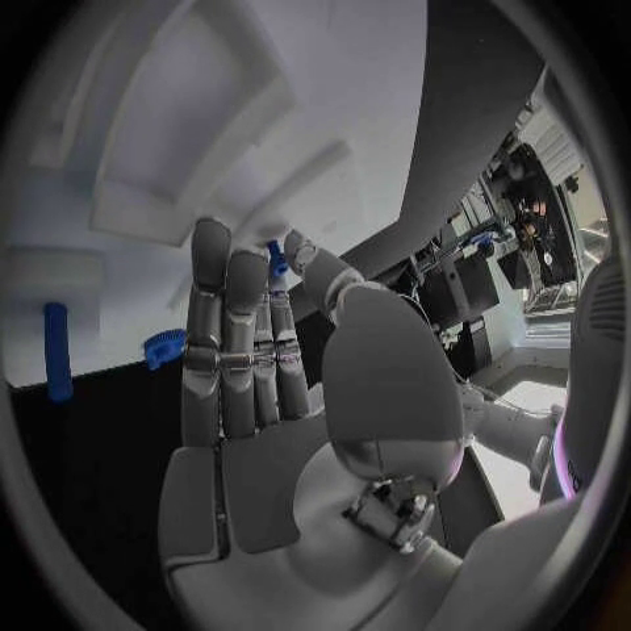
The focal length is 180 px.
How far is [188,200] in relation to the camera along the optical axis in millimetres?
65

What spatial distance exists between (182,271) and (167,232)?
0.040 metres

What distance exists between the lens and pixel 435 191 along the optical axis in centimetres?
17.7

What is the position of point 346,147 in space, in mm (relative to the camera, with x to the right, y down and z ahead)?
(20, -76, 82)

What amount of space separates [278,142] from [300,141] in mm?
11

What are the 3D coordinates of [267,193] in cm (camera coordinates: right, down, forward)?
(-2.4, -5.4, 8.9)

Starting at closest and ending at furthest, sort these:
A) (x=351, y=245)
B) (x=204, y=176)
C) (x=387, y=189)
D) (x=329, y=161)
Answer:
(x=204, y=176) < (x=329, y=161) < (x=387, y=189) < (x=351, y=245)

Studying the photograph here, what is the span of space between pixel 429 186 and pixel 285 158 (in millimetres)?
184

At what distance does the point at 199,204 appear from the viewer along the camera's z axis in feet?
0.232

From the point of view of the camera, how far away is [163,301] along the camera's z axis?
0.397ft

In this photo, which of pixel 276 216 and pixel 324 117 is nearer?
pixel 324 117

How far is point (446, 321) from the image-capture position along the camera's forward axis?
1.006 m

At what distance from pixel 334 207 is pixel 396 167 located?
5.6cm

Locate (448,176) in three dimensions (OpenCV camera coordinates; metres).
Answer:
(0.167, -0.133, 0.150)

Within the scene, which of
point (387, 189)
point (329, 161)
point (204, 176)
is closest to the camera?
point (204, 176)

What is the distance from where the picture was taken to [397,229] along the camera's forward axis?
257mm

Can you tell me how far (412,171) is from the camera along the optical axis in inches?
5.08

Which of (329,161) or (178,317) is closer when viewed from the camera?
(329,161)

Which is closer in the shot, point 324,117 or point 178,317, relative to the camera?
point 324,117

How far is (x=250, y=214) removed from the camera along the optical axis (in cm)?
9.7

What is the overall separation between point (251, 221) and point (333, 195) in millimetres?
59

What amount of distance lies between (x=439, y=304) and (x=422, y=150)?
1.220 metres

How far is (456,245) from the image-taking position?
32.15 inches
